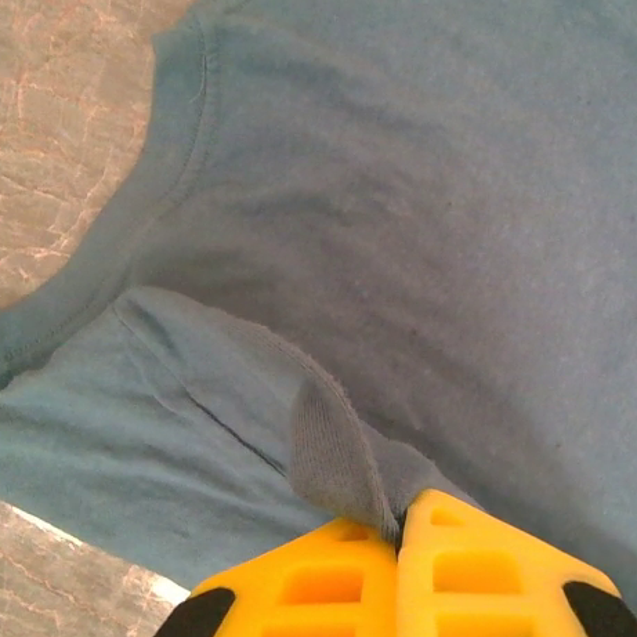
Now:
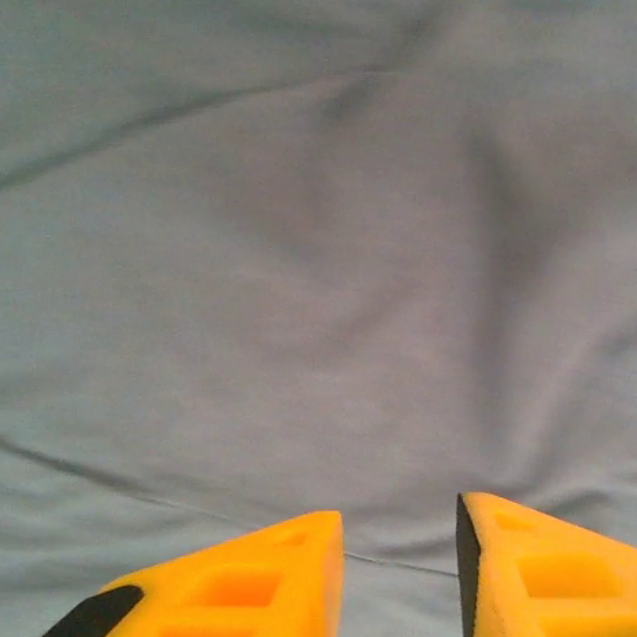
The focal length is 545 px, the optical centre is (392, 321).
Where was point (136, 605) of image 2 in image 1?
on the gripper
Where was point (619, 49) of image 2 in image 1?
[508, 320]
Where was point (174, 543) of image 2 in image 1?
hidden
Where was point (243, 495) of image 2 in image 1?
hidden
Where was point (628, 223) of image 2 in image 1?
[522, 418]
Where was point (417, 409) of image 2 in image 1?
hidden
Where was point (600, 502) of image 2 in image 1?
hidden
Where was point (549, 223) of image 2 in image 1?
[472, 419]
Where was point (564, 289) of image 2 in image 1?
[484, 459]
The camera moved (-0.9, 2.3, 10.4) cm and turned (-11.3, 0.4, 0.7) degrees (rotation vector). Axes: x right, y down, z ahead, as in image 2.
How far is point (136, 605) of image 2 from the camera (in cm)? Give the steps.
In image 1: it moves with the camera, so can't triangulate
Depth by eye ≈ 6.0 cm
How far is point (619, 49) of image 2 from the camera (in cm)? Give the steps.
In image 1: (508, 320)
Lens distortion: small
Corrected for the turn = (508, 320) rotated by (11.3, -0.4, -0.7) degrees = (506, 210)
Shift in y = 210 − 49 = 161 px
Pixels from centre = 210 − 321 = -111 px
Depth = (focal length × move down − pixels from centre × move ahead) ÷ shift = (545 × 2.3 − (-111) × 10.4) ÷ 161 = (1253.5 − (-1154.4)) ÷ 161 = 2407.9 ÷ 161 = 15.0 cm
